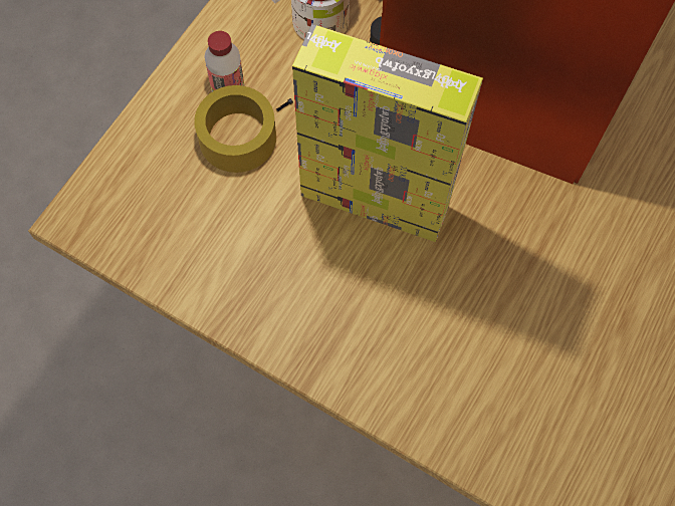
- What is the Euclidean distance between the box seen at [380, 130] and the point at [362, 211]? In metres, please.
- Around 0.2 meters, point to point.
- What's the length of the vector from the point at [343, 135] to the point at [31, 315]? In metres, please.
- approx 1.2 meters
- depth from camera for the box seen at [380, 130]
In metres, please.
- The camera is 1.0 meters from the box seen at [380, 130].
- Would you say the point at [362, 211] is behind the point at [31, 315], depth-wise, from the camera's view?
- No
- Is the bottle seen at [223, 61] located more distant from the camera compared to the point at [123, 81]?
- No
